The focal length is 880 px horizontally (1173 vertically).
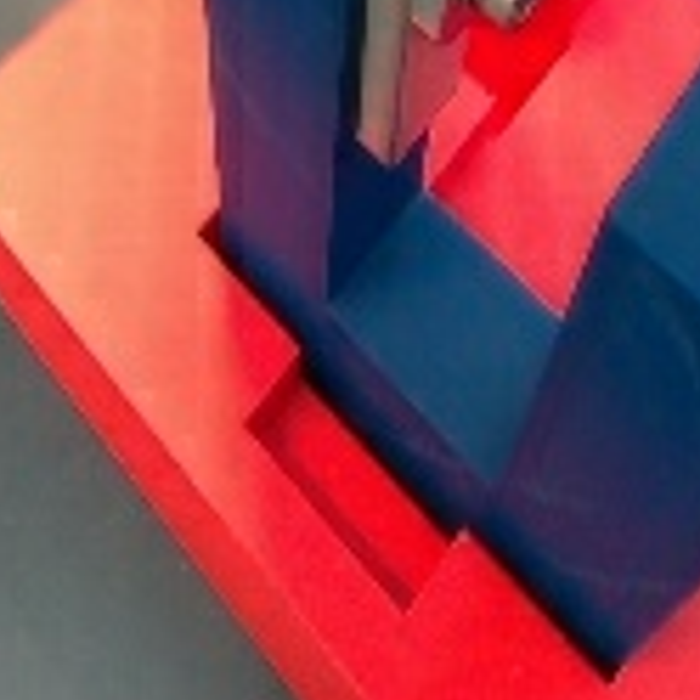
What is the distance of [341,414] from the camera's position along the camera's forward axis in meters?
0.196

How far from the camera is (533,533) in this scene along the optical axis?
157mm

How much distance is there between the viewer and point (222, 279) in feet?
0.608

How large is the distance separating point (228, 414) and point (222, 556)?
2.6 centimetres

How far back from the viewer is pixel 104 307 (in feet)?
0.595

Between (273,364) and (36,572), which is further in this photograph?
(36,572)

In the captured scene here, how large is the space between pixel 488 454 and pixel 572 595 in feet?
0.075

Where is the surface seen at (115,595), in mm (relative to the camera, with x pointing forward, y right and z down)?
(214, -57, 44)

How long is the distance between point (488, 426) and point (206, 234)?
0.068 m

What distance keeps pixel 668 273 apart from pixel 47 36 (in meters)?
0.160

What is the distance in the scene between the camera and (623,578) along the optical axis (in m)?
0.145

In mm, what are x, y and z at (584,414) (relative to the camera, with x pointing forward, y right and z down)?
(129, 33, 6)

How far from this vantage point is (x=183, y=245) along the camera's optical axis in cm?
18.8

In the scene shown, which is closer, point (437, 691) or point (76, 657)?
point (437, 691)

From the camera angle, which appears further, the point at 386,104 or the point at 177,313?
the point at 177,313

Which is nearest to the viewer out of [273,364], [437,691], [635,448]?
[635,448]

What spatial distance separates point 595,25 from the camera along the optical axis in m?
0.228

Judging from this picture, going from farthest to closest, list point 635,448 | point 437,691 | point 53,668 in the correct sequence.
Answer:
point 53,668 → point 437,691 → point 635,448

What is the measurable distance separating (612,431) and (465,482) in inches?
1.87

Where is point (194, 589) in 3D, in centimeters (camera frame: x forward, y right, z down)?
(21.6, -3.8, 4.3)

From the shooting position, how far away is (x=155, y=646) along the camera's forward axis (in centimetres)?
21.1

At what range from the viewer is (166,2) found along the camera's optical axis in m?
0.213
